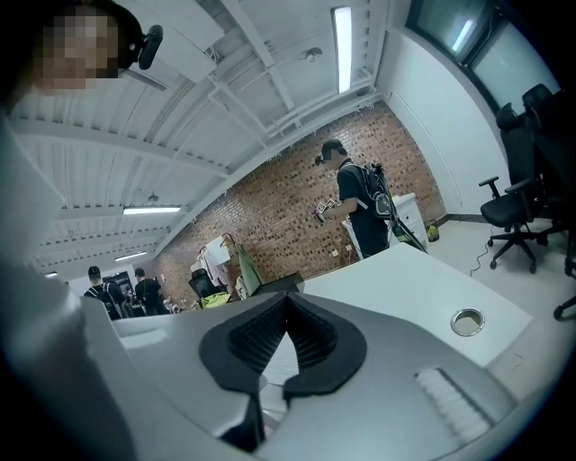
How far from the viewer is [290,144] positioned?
222.1 cm

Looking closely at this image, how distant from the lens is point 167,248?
3.755 m

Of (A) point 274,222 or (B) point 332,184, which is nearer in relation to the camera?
(B) point 332,184

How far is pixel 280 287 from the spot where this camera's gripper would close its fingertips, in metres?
0.543

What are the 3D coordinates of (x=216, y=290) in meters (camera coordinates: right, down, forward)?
(-1.440, 1.283, 2.361)

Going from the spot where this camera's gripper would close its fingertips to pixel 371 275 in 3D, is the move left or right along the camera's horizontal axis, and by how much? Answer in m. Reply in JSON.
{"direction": "right", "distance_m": 0.317}

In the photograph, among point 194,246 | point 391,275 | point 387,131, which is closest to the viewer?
point 391,275

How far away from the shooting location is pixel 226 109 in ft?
3.772

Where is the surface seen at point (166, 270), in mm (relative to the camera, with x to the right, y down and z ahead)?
(-4620, 1696, 3976)

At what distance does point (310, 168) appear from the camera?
217.6 cm

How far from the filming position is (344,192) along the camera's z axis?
2.853 ft

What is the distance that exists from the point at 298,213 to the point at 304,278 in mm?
1189

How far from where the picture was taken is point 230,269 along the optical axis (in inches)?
112.02

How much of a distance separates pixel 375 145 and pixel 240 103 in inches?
81.73

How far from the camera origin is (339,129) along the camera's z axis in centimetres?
195.6

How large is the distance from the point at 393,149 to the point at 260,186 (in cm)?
244.0

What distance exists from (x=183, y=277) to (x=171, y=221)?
183.2 centimetres

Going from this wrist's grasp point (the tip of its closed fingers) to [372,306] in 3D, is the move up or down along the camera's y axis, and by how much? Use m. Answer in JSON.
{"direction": "down", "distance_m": 0.166}

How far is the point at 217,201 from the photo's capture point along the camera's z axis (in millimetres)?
2845

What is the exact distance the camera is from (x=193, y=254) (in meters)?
3.271

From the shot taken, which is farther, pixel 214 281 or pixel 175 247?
pixel 175 247

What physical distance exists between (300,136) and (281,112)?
1.723ft

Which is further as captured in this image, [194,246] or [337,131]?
[194,246]

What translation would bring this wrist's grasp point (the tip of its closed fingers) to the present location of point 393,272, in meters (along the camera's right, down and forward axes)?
(0.367, 0.107, 0.279)

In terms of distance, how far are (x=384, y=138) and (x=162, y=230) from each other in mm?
6207

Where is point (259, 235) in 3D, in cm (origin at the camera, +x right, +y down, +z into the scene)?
(-56.7, 18.5, 258.4)

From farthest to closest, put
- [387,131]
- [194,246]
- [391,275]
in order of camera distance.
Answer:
[194,246] > [387,131] > [391,275]
